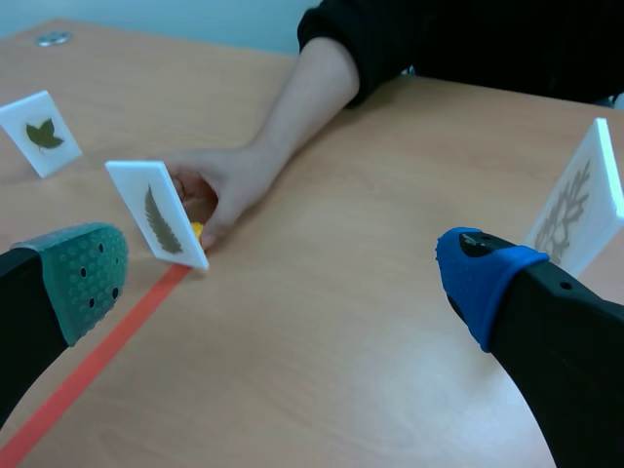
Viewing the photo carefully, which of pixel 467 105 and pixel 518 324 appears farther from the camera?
pixel 467 105

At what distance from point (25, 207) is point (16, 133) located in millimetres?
88

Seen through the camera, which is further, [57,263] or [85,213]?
[85,213]

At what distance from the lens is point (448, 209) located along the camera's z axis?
414 millimetres

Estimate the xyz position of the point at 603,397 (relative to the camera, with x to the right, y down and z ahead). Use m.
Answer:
(0.046, 0.027, 0.061)

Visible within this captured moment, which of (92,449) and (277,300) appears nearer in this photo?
(92,449)

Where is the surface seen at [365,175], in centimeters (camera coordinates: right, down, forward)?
(5.7, -6.7, 46.0)

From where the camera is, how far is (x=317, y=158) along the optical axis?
1.601 feet

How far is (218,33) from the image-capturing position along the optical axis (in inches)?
42.17

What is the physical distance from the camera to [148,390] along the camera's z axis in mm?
297

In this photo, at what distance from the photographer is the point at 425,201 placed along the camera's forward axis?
16.72 inches

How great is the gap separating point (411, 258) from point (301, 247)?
110mm

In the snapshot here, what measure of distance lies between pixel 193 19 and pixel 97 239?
3.743 feet

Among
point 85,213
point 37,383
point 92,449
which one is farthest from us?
point 85,213

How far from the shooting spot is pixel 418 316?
0.329 metres

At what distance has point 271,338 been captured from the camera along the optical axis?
1.058 feet

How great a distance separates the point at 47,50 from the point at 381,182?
2.652 ft

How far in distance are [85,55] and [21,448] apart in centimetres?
76.0

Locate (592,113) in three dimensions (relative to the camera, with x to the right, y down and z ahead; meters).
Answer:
(0.385, -0.166, 0.528)

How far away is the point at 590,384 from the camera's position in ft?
0.209

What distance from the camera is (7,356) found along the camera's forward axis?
0.253 ft

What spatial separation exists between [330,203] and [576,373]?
370 millimetres

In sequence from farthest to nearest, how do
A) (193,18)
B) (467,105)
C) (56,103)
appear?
1. (193,18)
2. (56,103)
3. (467,105)
